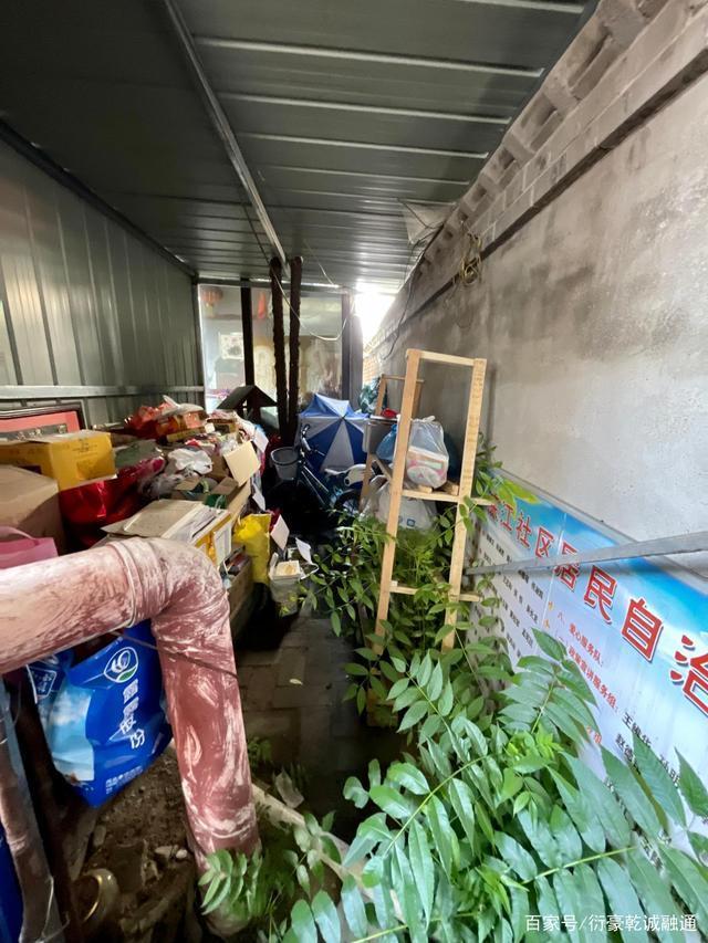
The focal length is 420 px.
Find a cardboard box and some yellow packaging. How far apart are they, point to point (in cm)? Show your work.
Cardboard box: pixel (181, 526), depth ≈ 135.1 cm
Yellow packaging: pixel (256, 542), depth ≈ 210.1 cm
Gap across the image ≈ 18.8 cm
Depth gap = 210.1 - 135.1 = 75.0 cm
Total distance = √(gap across the image² + depth gap²) = √(18.8² + 75.0²) = 77.3 cm
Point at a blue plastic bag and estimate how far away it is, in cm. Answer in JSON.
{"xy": [103, 712], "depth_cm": 91.9}
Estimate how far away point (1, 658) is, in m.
0.725
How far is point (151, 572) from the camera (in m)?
0.853
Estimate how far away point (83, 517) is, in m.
1.426
